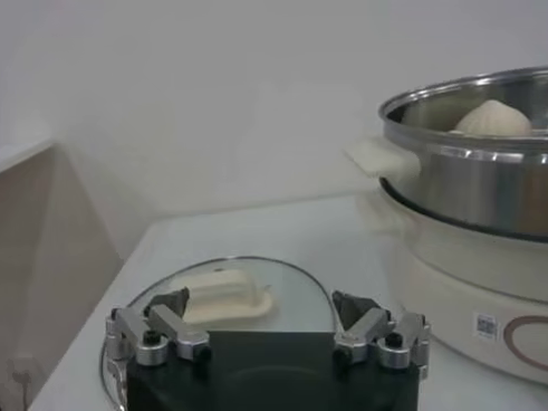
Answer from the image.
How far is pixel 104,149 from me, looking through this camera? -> That's 72.4 cm.
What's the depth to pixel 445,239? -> It's roughly 31.9 cm from the lens.
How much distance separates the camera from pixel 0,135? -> It's about 72.1 cm away.
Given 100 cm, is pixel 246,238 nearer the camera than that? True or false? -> true
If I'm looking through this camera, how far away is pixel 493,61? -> 63.4 cm, roughly.
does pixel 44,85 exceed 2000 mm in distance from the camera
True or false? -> false
